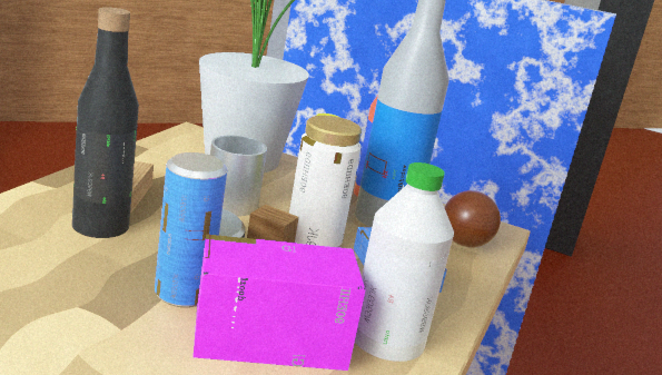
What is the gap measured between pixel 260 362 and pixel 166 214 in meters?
0.150

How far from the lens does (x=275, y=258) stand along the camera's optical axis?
0.621 metres

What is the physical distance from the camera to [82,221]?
75.6cm

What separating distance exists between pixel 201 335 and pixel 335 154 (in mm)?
253

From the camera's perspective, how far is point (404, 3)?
130.1 cm

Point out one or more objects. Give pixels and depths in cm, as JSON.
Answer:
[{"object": "block", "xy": [273, 225], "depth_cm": 78.3}, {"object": "jar", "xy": [325, 179], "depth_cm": 78.1}, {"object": "bottle", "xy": [405, 267], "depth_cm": 62.3}, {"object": "mug", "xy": [240, 171], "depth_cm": 84.4}]

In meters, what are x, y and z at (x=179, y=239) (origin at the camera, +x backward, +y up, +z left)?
(-0.643, -0.045, 0.131)

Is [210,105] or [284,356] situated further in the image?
[210,105]

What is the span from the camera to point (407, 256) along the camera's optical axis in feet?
2.033

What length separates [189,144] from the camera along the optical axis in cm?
105.4

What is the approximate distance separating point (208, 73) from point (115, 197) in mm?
253

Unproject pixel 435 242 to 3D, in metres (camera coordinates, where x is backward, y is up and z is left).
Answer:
(-0.618, -0.044, -0.085)

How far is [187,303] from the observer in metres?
0.668

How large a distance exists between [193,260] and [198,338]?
0.077 meters

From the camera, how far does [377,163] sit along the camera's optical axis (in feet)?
2.872

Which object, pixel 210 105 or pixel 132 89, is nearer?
pixel 132 89

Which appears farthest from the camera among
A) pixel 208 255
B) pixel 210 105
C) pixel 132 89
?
pixel 210 105

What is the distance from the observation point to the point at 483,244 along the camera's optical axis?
88.0 cm
